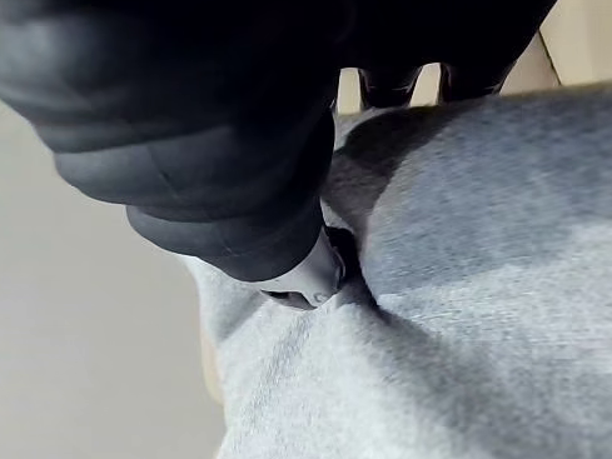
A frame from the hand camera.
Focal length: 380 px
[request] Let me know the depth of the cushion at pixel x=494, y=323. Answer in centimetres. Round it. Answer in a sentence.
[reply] The camera sees the cushion at pixel x=494, y=323 at a depth of 7 cm.
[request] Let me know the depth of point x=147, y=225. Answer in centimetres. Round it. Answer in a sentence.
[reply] The camera sees point x=147, y=225 at a depth of 7 cm.
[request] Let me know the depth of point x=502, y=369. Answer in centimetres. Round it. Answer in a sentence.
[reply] The camera sees point x=502, y=369 at a depth of 7 cm.
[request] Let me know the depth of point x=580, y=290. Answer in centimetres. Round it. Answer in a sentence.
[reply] The camera sees point x=580, y=290 at a depth of 7 cm.
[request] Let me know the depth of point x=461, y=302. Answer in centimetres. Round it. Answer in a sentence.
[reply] The camera sees point x=461, y=302 at a depth of 7 cm.
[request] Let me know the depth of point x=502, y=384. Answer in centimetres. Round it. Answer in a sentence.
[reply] The camera sees point x=502, y=384 at a depth of 7 cm.
